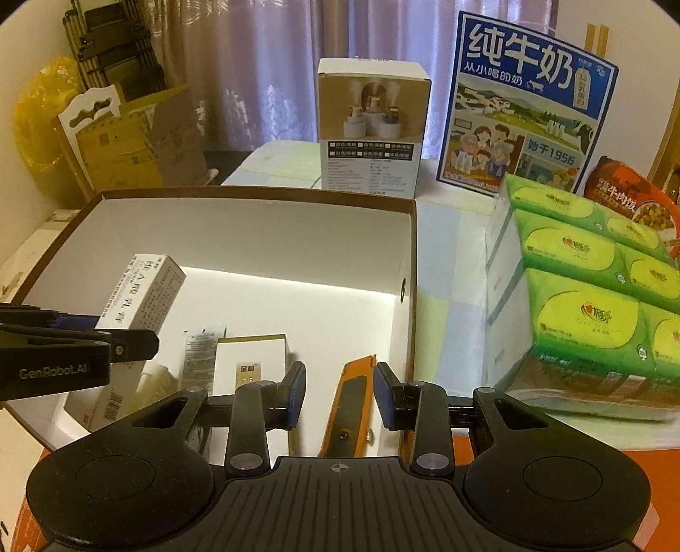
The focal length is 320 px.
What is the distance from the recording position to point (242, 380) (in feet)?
0.757

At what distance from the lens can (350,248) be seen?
288mm

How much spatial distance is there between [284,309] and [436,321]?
0.505 feet

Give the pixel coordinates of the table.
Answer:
(451, 297)

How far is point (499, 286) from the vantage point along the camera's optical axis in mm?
289

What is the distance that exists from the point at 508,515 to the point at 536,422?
36 millimetres

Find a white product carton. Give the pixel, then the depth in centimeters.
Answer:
(374, 128), 35.3 centimeters

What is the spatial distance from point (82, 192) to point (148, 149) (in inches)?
18.07

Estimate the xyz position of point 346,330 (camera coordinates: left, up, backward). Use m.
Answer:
(-0.006, -0.036, -0.303)

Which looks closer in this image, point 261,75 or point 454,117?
point 454,117

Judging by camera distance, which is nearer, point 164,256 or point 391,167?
point 164,256

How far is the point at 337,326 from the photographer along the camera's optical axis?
0.306m

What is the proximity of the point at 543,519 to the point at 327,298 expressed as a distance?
0.975 feet

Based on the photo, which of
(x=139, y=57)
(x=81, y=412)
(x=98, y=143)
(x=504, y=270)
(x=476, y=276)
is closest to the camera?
(x=81, y=412)

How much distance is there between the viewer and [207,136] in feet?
4.967

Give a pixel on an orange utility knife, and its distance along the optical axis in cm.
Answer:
(351, 408), 23.8 cm

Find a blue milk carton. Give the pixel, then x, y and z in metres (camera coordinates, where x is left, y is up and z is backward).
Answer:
[523, 106], at (-0.249, 0.254, -0.324)

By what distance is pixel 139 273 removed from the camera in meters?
0.185

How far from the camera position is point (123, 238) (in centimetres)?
32.5

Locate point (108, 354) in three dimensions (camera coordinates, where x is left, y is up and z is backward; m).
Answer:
(0.108, -0.029, -0.118)

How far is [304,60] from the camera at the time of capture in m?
1.116
